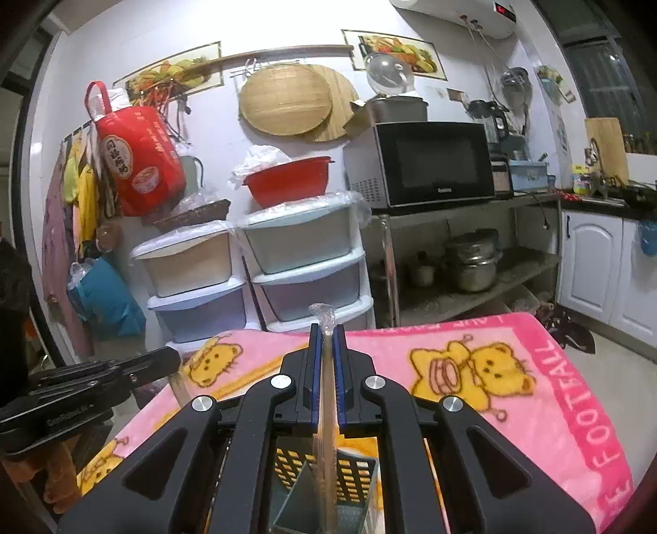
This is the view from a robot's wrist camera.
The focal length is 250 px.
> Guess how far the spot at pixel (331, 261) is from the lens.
Approximately 712 millimetres.
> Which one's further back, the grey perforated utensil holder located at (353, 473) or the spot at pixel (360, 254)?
The spot at pixel (360, 254).
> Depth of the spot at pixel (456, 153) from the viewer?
Approximately 651 millimetres.
